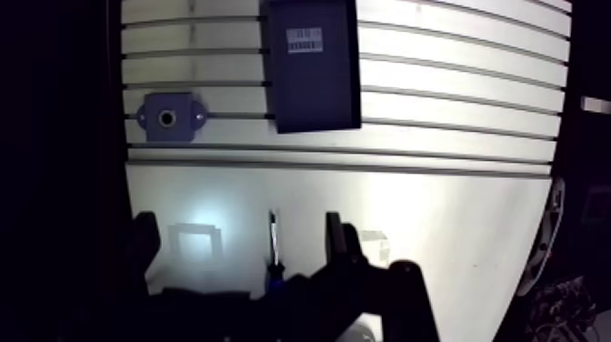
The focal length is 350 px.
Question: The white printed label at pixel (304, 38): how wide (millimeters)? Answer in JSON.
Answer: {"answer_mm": 51}

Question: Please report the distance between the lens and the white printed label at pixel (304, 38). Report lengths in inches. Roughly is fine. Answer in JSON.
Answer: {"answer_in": 19}

